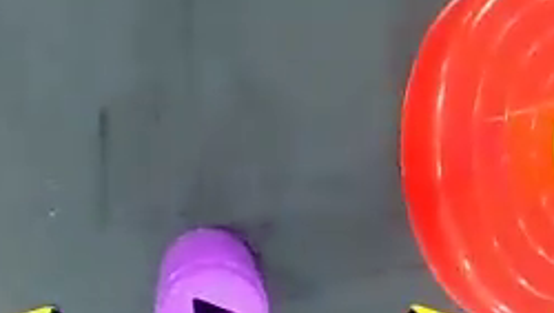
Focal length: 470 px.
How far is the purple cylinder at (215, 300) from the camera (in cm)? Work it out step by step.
Real span ≈ 2.9 cm
Edge pixels: (156, 300), (269, 300)
Apparent span = 269 − 156 = 113 px
Depth = focal length × real span ÷ apparent span = 470 × 2.9 ÷ 113 = 12.1 cm
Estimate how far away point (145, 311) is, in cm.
16.8
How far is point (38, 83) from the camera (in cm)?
16.6
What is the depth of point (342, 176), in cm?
17.5
